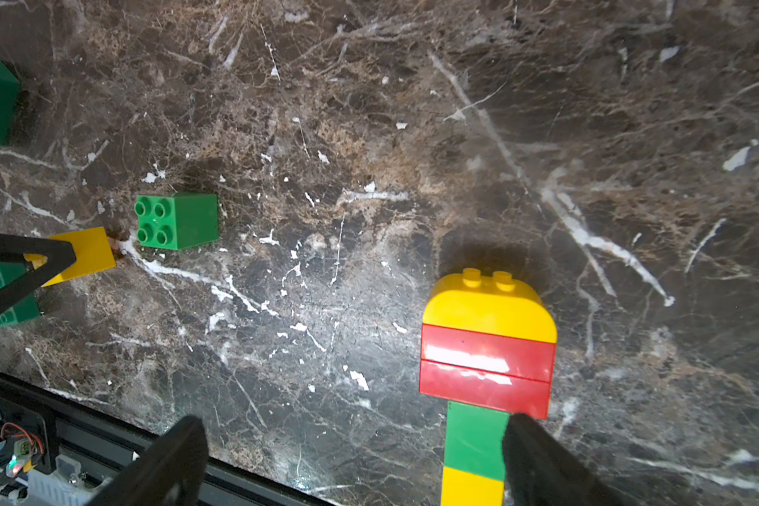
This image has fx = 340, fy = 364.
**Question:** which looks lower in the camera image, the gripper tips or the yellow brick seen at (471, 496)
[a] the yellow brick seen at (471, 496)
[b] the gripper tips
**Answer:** [a] the yellow brick seen at (471, 496)

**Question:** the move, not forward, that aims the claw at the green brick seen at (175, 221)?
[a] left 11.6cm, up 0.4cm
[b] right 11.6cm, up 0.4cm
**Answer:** [a] left 11.6cm, up 0.4cm

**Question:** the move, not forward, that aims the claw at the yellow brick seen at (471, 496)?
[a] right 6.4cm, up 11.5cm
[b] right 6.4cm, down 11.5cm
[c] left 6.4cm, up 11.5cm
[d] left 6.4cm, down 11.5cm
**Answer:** [b] right 6.4cm, down 11.5cm

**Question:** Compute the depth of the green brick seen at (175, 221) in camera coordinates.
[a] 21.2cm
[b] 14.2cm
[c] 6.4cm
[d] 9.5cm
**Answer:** [a] 21.2cm

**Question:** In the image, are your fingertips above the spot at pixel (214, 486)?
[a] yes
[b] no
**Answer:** [a] yes

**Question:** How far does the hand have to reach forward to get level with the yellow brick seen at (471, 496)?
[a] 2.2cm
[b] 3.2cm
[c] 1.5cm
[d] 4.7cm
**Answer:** [d] 4.7cm

